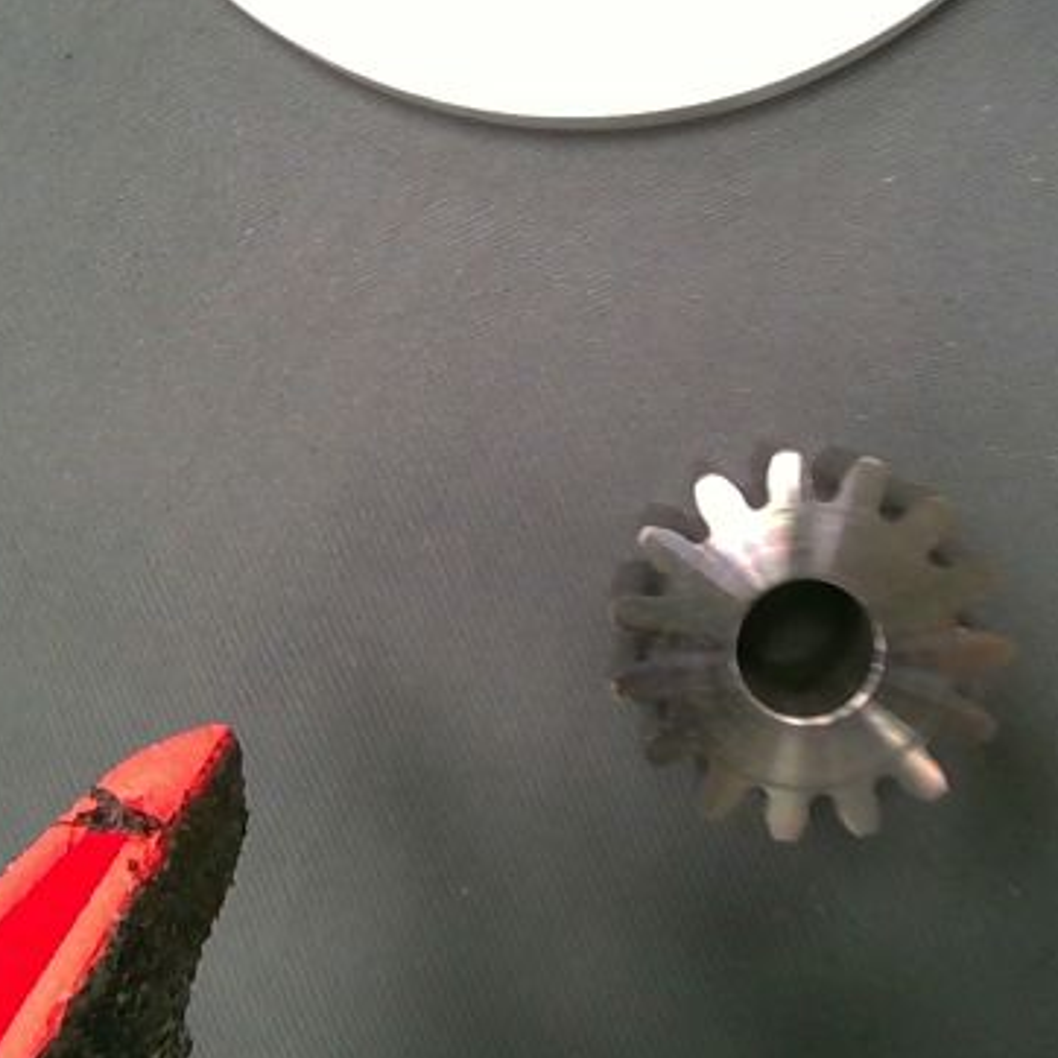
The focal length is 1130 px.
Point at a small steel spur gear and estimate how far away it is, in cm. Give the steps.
Location: (808, 641)
Endpoints: (713, 473), (886, 779)
Apparent span = √((886 - 713)² + (779 - 473)²) = 352 px
Real span ≈ 3.7 cm
Distance = focal length × real span / apparent span = 1130 × 3.7 / 352 = 11.9 cm
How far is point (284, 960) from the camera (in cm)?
15.2
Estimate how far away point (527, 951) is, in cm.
14.9
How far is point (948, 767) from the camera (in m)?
0.14
